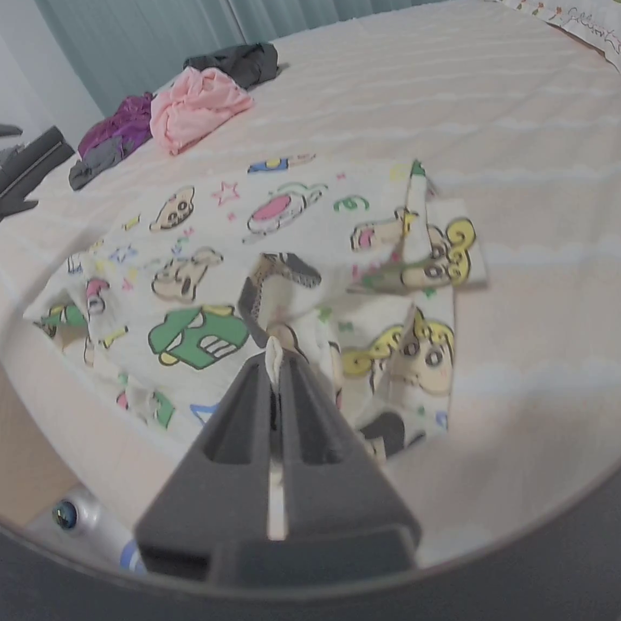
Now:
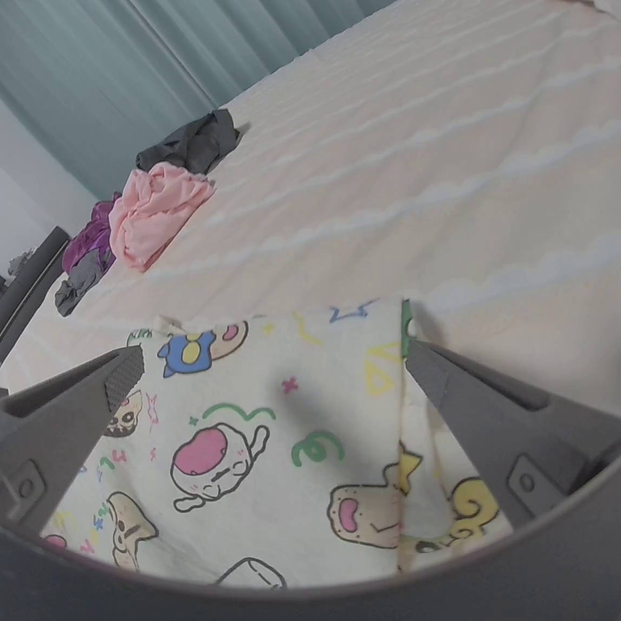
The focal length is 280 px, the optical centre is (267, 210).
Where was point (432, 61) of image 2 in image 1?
[464, 54]
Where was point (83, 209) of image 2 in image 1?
[83, 115]
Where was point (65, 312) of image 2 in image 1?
[77, 187]
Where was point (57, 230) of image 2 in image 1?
[54, 129]
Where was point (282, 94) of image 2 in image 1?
[323, 47]
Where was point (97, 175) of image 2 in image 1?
[105, 85]
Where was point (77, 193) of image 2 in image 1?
[81, 98]
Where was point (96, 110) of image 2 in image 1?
[125, 19]
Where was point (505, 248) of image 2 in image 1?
[487, 161]
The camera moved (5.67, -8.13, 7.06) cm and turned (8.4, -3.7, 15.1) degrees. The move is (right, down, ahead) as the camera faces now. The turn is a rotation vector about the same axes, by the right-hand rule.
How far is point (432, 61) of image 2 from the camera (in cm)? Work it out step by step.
In image 1: (464, 54)
Lens distortion: too large to triangulate
Depth by eye ~ 31.8 cm
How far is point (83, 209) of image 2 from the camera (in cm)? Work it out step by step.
In image 1: (83, 115)
Lens distortion: too large to triangulate
Depth by eye ~ 230.1 cm
